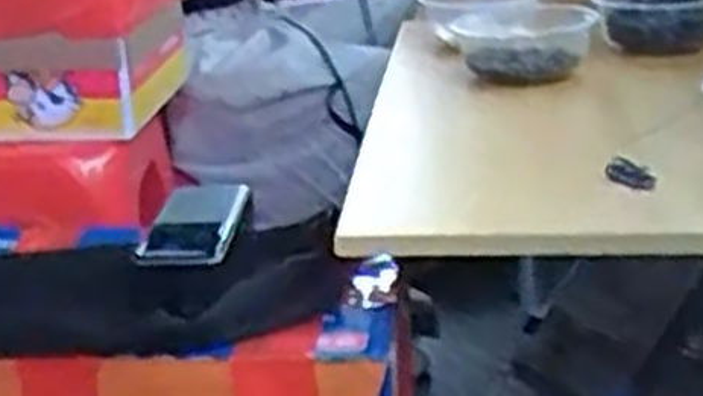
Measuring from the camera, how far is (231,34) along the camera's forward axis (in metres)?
1.430

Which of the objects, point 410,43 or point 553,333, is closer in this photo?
point 410,43

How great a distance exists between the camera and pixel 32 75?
41.96 inches

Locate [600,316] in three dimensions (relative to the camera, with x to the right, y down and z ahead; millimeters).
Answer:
(308, 147, 1498)

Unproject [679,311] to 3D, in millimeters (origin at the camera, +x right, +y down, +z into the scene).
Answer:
(387, 135, 1432)

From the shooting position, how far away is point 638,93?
876mm

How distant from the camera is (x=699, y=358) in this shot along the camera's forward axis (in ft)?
4.703

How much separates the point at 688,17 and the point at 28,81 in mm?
570

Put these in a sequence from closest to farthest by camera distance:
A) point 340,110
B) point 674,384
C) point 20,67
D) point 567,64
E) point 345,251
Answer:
point 345,251, point 567,64, point 20,67, point 340,110, point 674,384

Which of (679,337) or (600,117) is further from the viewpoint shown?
(679,337)

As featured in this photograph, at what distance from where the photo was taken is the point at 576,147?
0.786 m

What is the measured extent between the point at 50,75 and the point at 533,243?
570mm

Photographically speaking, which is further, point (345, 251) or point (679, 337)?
point (679, 337)

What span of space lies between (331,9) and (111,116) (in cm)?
59.0

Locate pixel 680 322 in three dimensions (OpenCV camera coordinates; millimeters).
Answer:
(389, 147, 1433)

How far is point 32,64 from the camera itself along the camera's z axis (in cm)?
106.2

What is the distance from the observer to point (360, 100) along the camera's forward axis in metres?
1.313

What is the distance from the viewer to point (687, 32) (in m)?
0.969

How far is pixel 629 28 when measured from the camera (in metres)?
1.005

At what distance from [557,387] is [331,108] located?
0.490m

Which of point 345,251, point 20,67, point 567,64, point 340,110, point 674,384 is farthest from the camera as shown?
point 674,384

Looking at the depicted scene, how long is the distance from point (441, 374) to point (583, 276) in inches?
9.62

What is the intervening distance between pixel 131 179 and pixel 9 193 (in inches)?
5.23
